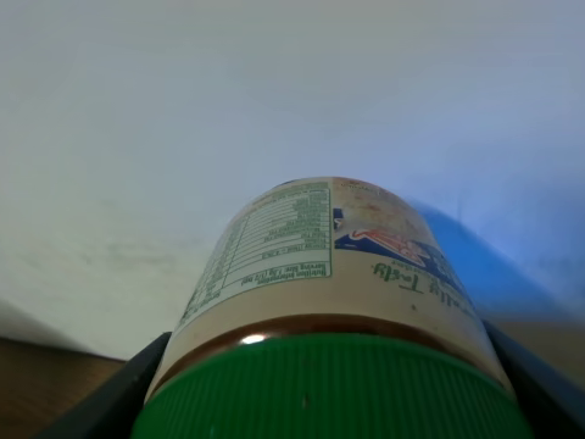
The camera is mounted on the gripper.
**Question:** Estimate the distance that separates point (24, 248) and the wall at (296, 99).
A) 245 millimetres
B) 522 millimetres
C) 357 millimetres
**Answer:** A) 245 millimetres

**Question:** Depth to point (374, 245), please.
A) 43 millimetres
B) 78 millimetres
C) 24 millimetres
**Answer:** B) 78 millimetres

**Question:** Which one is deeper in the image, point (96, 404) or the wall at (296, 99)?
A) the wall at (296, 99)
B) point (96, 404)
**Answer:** A) the wall at (296, 99)

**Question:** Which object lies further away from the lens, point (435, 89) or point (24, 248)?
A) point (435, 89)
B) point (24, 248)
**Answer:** B) point (24, 248)

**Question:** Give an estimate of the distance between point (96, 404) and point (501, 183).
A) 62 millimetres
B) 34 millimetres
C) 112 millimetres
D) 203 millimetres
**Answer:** C) 112 millimetres

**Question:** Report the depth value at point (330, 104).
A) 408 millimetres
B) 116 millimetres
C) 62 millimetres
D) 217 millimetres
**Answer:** B) 116 millimetres

